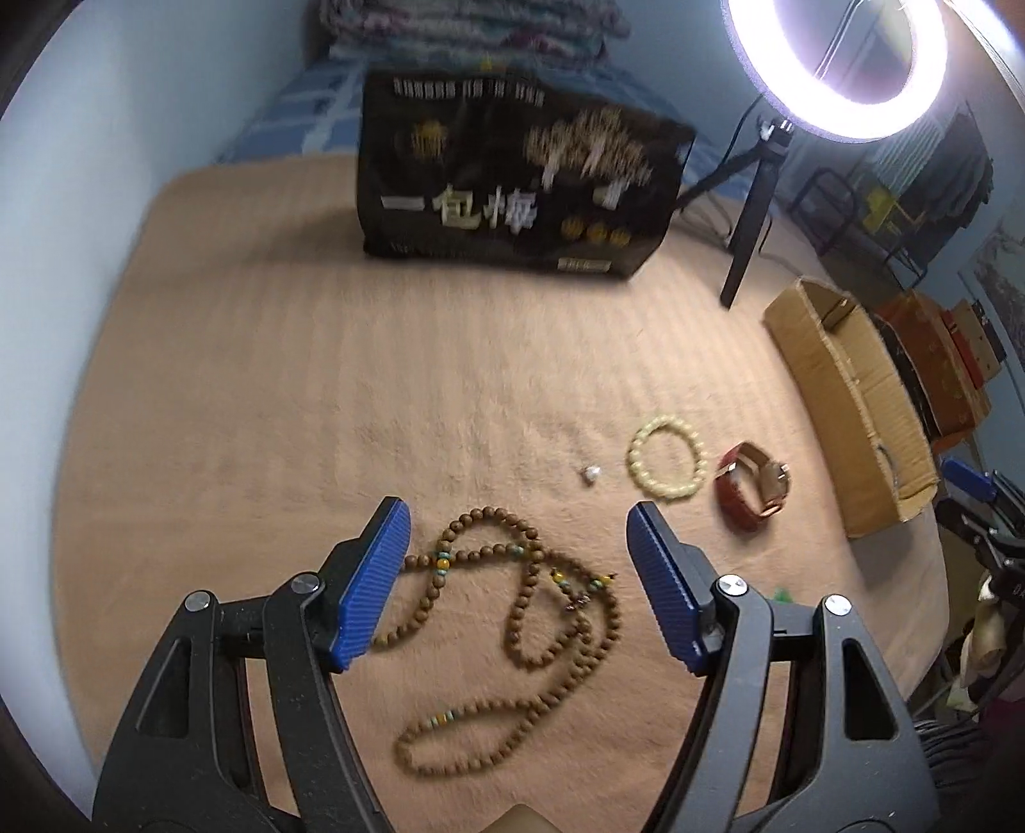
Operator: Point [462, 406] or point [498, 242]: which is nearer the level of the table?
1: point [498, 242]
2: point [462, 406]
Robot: 2
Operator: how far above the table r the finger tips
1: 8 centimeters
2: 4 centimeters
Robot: 1
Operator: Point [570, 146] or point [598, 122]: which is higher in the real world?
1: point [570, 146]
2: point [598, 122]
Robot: 2
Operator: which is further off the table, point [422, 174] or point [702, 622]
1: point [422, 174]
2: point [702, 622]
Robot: 2
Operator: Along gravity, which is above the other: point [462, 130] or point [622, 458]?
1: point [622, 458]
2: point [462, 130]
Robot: 2
